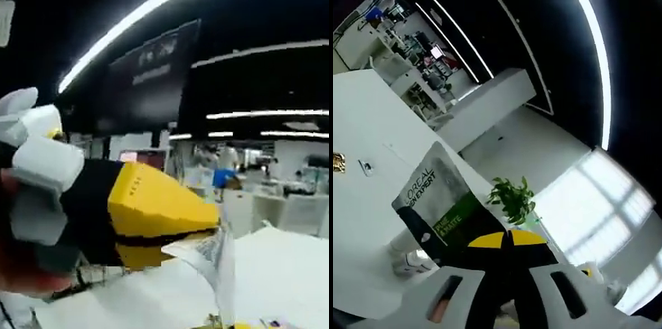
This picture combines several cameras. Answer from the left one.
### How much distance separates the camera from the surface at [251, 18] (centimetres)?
222.4 centimetres

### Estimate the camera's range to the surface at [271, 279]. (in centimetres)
58.5 centimetres

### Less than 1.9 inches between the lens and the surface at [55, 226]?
no

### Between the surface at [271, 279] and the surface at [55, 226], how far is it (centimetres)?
68.4 centimetres

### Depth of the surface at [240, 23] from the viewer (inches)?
93.5 inches

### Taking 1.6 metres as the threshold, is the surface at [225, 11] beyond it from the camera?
yes

